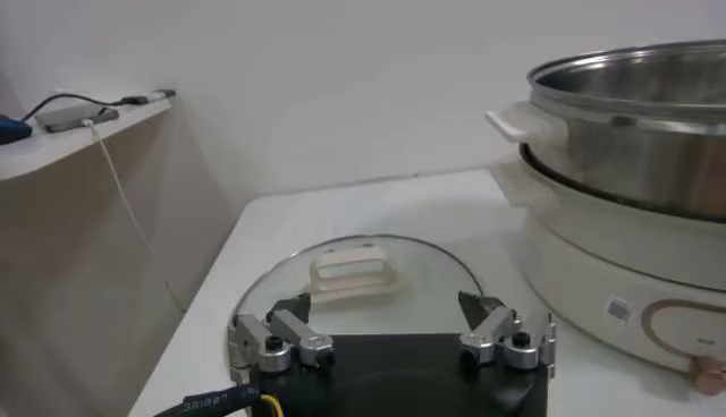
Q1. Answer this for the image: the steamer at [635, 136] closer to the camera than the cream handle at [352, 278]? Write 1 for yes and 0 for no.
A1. 1

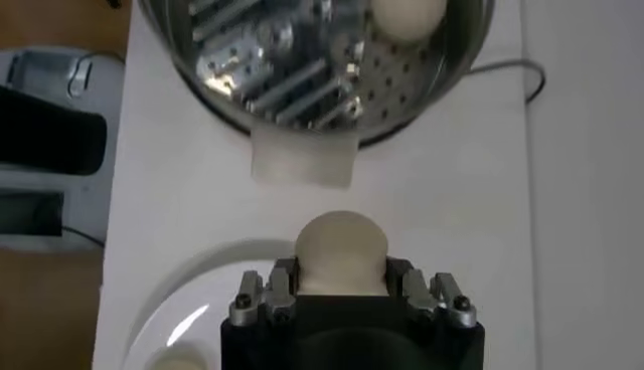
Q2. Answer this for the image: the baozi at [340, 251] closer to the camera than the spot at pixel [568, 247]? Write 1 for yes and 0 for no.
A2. 1

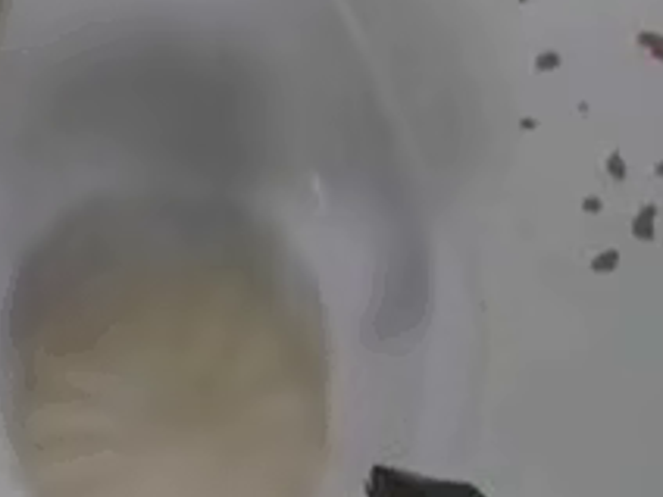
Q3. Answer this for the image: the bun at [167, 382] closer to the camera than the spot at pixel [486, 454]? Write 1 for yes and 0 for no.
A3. 1

